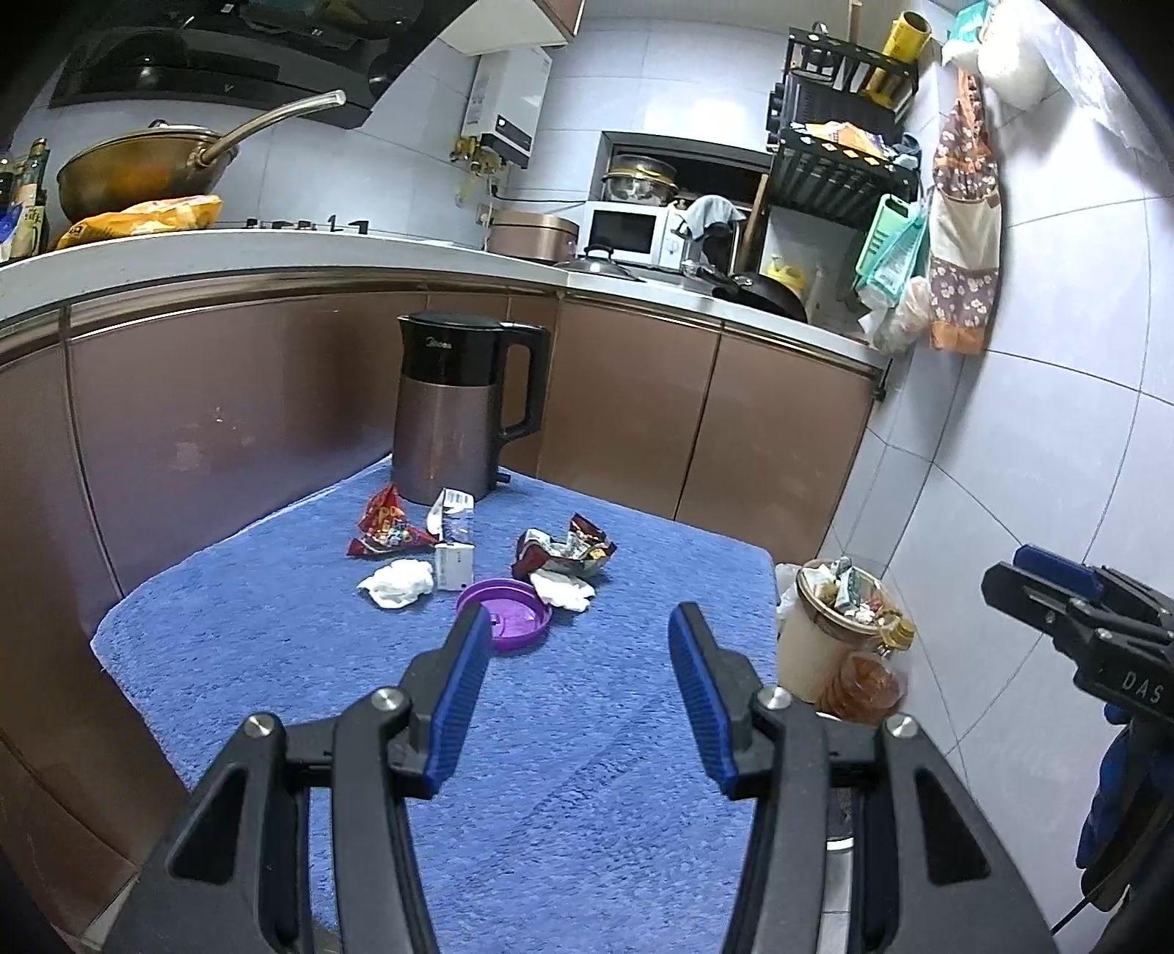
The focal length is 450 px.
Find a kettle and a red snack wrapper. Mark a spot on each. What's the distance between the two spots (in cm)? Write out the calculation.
Kettle: at (450, 439), depth ~ 54.9 cm
Red snack wrapper: at (385, 531), depth ~ 45.4 cm
Gap across the image ~ 11.9 cm
Depth gap = 54.9 - 45.4 = 9.5 cm
Total distance = sqrt(gap across the image**2 + depth gap**2) = sqrt(11.9**2 + 9.5**2) = 15.2 cm
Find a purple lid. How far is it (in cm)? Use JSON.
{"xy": [519, 617], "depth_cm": 41.2}
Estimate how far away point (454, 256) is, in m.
0.672
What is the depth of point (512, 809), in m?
0.233
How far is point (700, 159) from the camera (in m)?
1.454
